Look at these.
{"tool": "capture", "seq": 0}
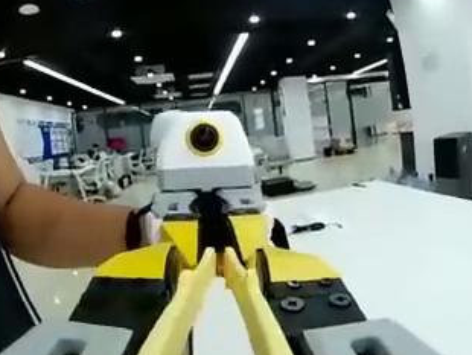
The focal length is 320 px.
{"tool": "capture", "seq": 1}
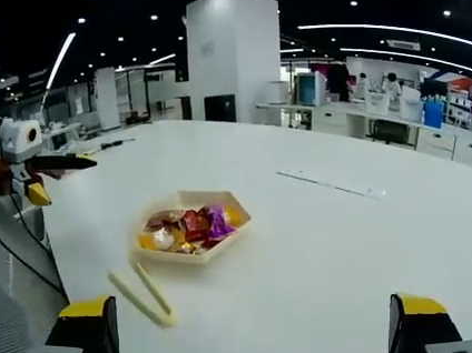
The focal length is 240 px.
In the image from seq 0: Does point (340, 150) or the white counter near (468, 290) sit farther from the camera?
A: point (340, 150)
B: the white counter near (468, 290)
A
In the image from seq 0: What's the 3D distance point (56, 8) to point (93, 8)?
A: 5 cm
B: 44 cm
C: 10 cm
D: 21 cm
B
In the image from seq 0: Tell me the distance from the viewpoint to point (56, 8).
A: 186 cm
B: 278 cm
B
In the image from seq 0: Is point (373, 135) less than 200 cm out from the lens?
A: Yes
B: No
B
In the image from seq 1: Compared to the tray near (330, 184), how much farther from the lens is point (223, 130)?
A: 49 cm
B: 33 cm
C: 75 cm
C
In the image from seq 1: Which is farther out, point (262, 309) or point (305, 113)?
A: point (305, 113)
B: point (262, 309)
A
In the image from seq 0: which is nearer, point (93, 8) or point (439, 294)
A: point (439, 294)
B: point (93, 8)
A
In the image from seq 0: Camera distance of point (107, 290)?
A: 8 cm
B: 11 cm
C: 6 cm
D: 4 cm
A
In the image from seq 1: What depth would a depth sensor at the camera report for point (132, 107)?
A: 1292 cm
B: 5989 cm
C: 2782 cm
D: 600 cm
D
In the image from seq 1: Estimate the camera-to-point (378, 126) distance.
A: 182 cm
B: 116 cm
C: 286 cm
C
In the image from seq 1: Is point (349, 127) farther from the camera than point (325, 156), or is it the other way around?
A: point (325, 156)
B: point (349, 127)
B
